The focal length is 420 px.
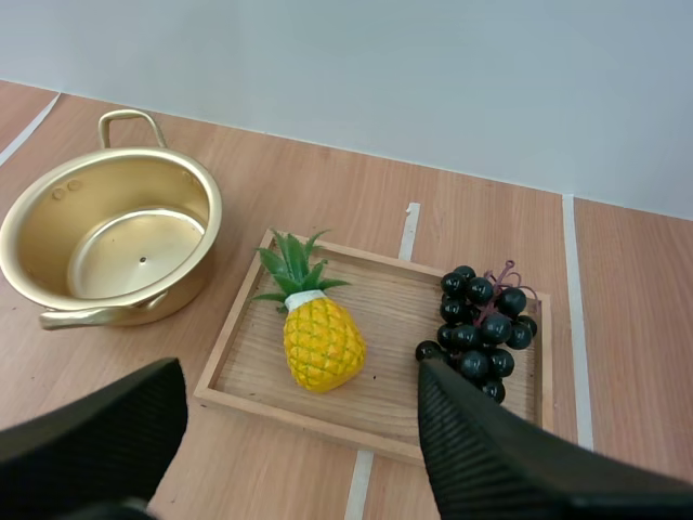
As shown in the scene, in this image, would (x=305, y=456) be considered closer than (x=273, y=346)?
Yes

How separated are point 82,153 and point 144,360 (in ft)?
0.877

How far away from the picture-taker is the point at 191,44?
0.415m

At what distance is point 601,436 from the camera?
12.77 inches

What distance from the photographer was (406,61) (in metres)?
0.377

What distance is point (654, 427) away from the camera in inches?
12.99

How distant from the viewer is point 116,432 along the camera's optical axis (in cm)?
8.4

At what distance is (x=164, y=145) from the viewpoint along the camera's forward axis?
0.376 meters

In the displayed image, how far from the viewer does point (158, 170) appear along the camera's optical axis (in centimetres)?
38.1

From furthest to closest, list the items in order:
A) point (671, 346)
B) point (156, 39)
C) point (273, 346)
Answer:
1. point (156, 39)
2. point (671, 346)
3. point (273, 346)

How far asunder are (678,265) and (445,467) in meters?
0.451

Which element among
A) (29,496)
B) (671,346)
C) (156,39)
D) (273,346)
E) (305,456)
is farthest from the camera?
(156,39)

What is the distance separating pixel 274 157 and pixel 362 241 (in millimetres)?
148

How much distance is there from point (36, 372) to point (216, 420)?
0.152 metres

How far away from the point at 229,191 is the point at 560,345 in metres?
0.353

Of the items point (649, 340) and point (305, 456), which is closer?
point (305, 456)

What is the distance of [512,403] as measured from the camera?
32.7 centimetres

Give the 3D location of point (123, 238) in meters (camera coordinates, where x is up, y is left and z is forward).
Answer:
(0.024, 0.215, 0.398)

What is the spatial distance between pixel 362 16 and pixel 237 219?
0.711 ft

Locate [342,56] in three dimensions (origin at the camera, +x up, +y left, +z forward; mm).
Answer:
(193, 6, 389)

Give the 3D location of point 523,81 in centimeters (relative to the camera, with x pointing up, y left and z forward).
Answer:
(16.1, -15.4, 36.8)

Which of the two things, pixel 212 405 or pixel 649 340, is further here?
pixel 649 340

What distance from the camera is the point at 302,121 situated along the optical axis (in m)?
0.465
